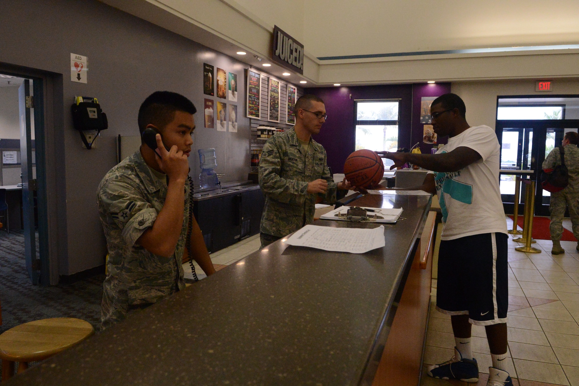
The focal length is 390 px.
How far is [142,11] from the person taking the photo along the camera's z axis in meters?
4.68

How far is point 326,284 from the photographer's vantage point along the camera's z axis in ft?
3.59

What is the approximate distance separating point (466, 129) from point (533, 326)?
2.29m

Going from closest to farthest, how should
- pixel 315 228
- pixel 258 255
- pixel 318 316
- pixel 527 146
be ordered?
pixel 318 316 < pixel 258 255 < pixel 315 228 < pixel 527 146

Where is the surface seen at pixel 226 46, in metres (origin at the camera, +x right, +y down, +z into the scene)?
(-1.02, -2.38, 6.28)

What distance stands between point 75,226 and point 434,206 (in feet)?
13.9

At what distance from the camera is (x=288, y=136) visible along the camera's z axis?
2854 millimetres

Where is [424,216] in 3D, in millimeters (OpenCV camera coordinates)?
(842, 146, 2414)

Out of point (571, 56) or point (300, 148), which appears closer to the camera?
point (300, 148)

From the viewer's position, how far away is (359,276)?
3.82 feet

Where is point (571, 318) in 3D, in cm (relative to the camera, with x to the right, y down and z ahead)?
(271, 120, 371)

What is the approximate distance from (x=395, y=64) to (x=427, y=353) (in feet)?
26.1

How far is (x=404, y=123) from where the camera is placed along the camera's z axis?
9.97 m

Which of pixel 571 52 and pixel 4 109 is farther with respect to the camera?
pixel 4 109

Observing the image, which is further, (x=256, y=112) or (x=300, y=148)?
(x=256, y=112)

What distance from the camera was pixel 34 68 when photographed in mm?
3836

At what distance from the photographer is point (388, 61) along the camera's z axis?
31.3 ft

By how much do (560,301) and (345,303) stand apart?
4316mm

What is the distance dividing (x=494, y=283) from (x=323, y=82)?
8.55 m

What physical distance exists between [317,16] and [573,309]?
883 cm

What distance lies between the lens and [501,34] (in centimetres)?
911

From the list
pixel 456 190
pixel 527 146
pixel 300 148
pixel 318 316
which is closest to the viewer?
pixel 318 316

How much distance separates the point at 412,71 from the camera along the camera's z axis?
9.40 metres
